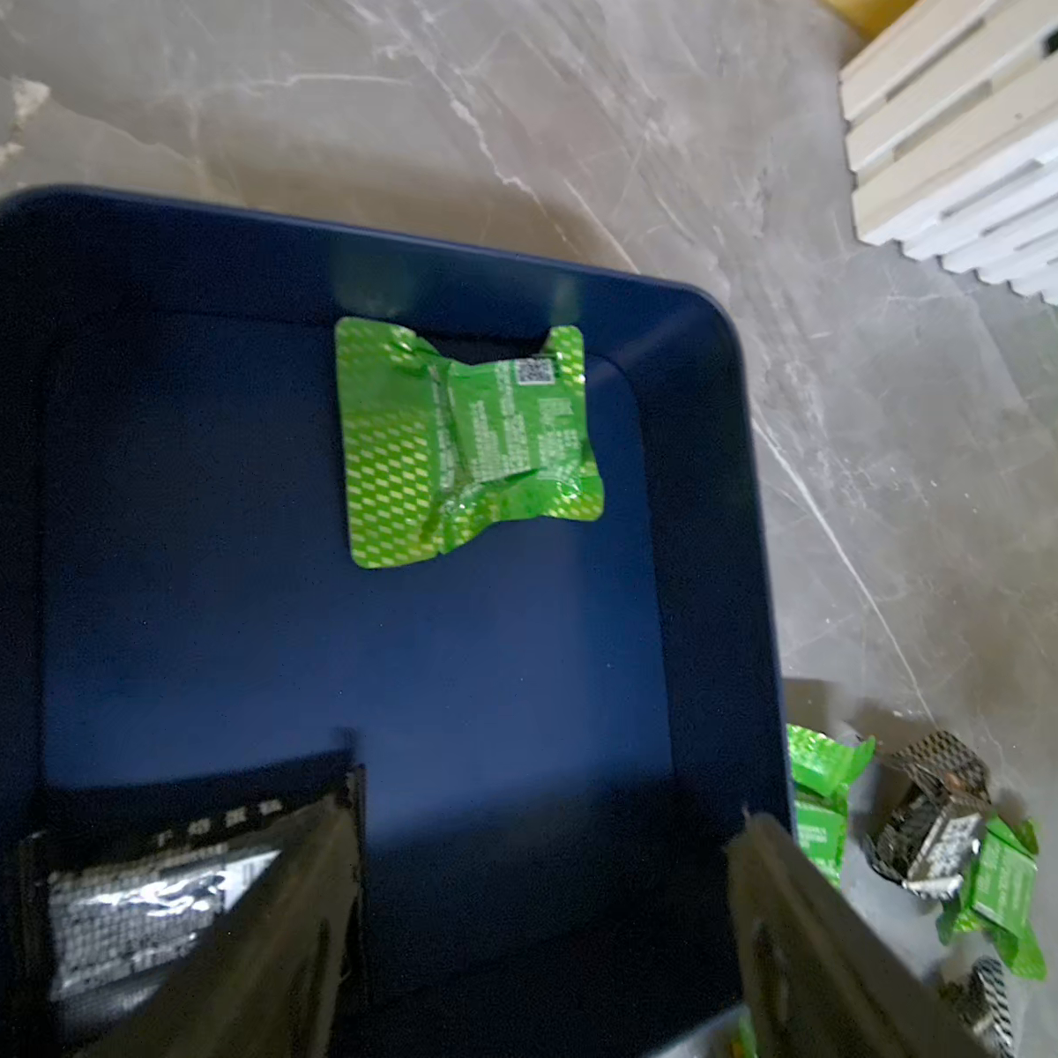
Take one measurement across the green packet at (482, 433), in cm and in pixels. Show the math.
Actual size ≈ 7.8 cm
Opposite edges: (343, 444), (585, 425)
Size in pixels = √((585 - 343)² + (444 - 425)²) = 243 px
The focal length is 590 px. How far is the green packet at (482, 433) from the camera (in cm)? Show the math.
Distance = focal length · actual size / size in pixels = 590 · 7.8 / 243 = 18.9 cm
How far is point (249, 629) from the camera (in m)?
0.165
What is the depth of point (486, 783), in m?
0.188
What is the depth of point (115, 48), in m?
0.169
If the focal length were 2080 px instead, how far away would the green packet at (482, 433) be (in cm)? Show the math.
Distance = focal length · actual size / size in pixels = 2080 · 7.8 / 243 = 66.8 cm
